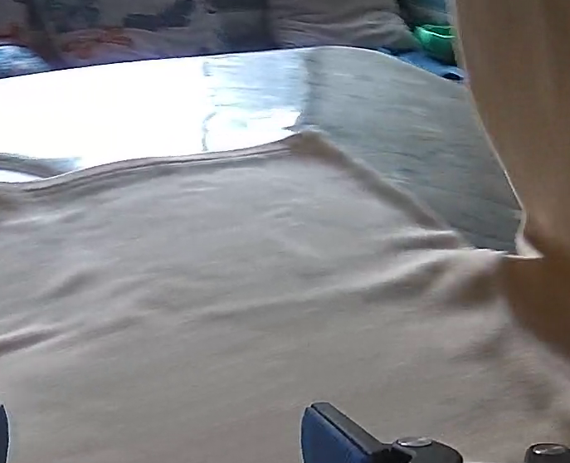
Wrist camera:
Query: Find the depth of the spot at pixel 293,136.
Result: 43.7 centimeters
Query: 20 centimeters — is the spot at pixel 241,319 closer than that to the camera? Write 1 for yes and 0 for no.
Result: 0
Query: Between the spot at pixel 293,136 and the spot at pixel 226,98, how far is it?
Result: 14.1 centimeters
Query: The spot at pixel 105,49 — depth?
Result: 185.9 centimeters
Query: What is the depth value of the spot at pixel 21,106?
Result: 50.8 centimeters
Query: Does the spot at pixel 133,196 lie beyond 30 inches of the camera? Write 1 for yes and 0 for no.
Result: 0
